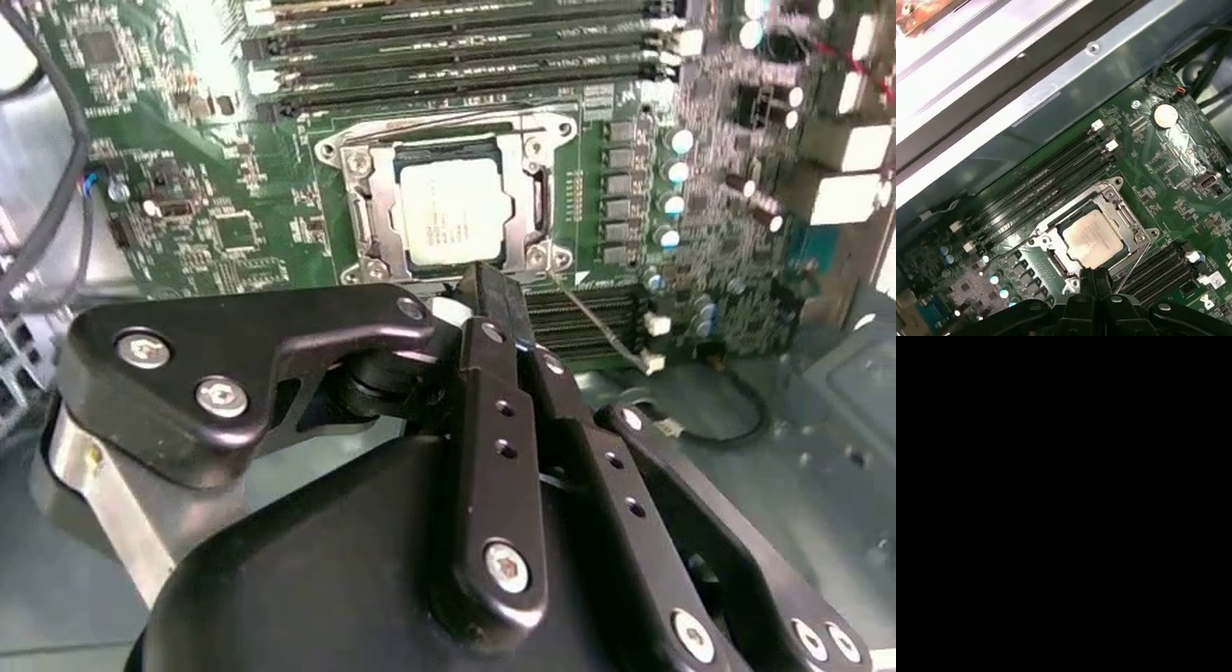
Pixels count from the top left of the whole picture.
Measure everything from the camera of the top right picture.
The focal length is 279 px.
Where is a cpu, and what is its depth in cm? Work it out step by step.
Position in the image: (1094, 240)
Opposite edges: (1069, 256), (1111, 227)
Size in pixels = sqrt((1111 - 1069)^2 + (256 - 227)^2) = 51 px
Actual size ≈ 4.4 cm
Depth = focal length * actual size / size in pixels = 279 * 4.4 / 51 = 24.1 cm
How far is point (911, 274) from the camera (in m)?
0.247
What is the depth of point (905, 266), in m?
0.251
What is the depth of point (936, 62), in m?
0.271
